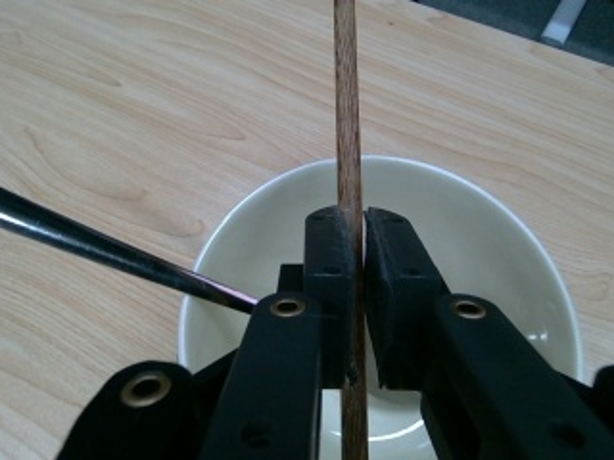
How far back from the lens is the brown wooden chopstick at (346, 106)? ~0.122 m.
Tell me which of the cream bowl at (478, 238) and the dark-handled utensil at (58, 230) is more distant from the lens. The cream bowl.
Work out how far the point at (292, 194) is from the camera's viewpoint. ~0.156 m.
